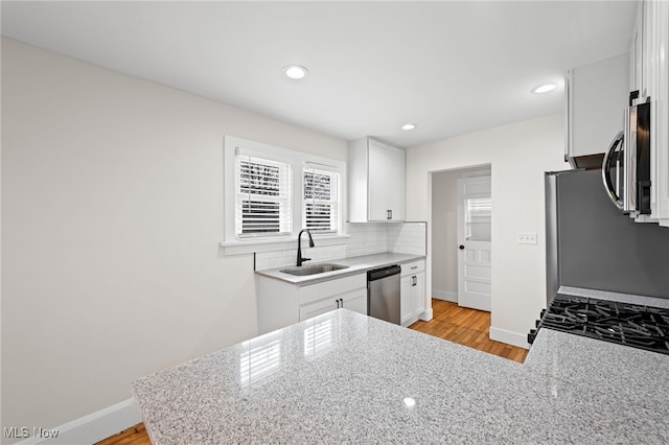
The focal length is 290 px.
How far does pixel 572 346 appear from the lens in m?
1.01

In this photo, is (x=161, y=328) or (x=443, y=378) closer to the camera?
(x=443, y=378)

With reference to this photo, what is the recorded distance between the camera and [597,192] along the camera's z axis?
1823 mm

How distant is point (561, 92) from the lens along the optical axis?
2.31 metres

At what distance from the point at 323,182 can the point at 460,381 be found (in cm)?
280

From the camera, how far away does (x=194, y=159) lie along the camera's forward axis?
2.30 m

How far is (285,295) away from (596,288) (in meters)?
2.15

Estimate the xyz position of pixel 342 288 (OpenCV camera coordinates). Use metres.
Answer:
(0.07, 0.62, 2.65)

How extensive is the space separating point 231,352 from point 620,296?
2.15 m

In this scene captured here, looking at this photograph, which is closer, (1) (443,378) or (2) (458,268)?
(1) (443,378)

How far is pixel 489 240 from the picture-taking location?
4215 mm

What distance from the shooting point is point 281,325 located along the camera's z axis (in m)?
2.40

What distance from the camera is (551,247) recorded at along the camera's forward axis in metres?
2.36

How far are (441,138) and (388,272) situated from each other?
1.83 m

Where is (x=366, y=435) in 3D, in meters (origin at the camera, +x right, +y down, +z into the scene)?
(0.07, 0.45, 0.60)

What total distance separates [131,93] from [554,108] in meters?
3.53

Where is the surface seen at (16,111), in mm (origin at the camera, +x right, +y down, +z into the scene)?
(-1777, -622, 1594)

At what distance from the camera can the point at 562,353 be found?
3.14 ft

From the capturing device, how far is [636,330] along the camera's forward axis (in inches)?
45.1

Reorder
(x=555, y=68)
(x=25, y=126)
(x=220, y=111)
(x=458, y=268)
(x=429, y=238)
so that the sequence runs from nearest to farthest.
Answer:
(x=25, y=126) → (x=555, y=68) → (x=220, y=111) → (x=429, y=238) → (x=458, y=268)

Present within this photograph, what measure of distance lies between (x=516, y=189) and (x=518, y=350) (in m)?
1.69

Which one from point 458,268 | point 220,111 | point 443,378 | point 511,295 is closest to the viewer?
point 443,378

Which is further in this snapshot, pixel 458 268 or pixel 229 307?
pixel 458 268
